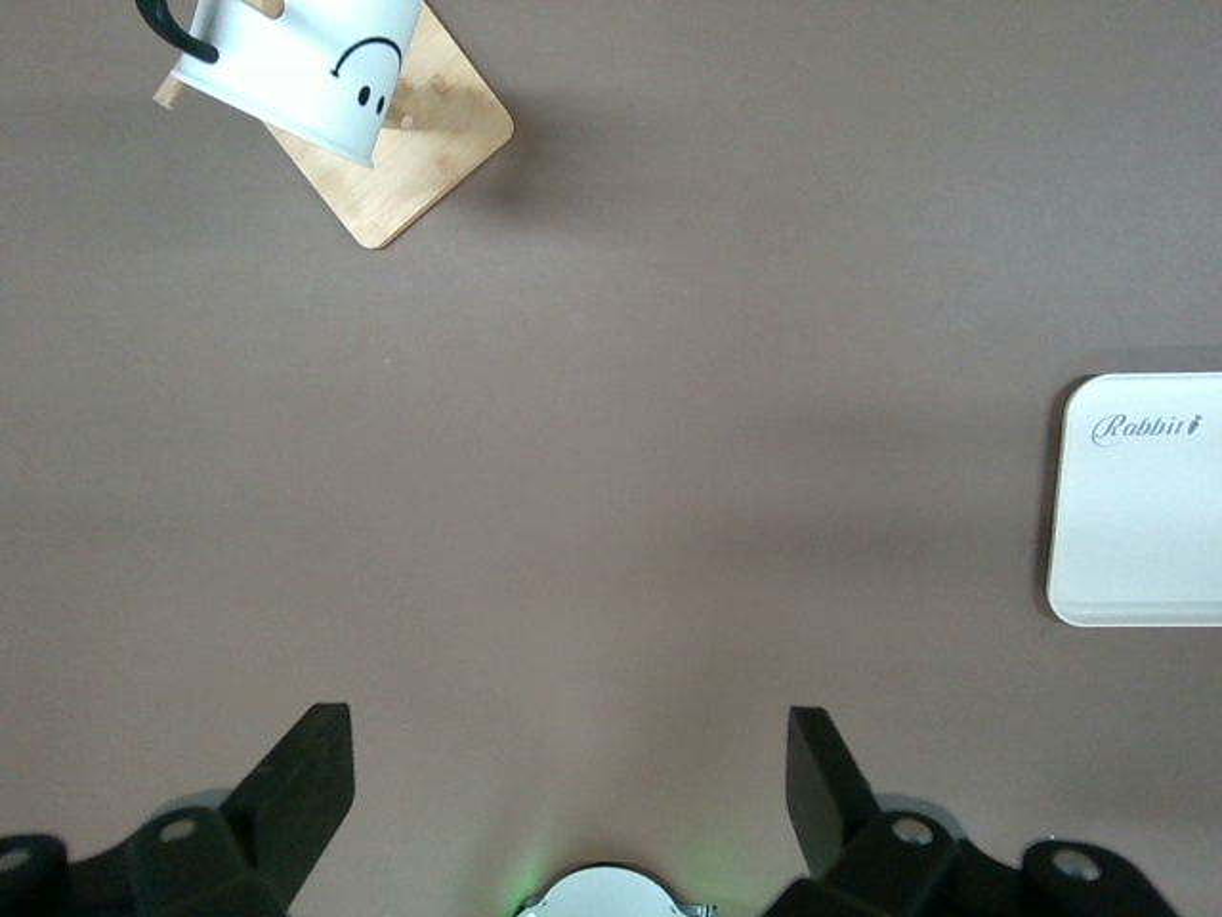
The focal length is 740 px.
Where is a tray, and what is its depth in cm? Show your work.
Location: (1146, 556)
Endpoints: (1133, 373), (1133, 627)
Span in the image = 627 - 373 = 254 px
Real span: about 22.4 cm
Depth = focal length * real span / span in the image = 740 * 22.4 / 254 = 65.3 cm
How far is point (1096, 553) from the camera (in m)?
0.636
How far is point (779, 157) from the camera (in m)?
0.591
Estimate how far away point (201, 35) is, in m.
0.300
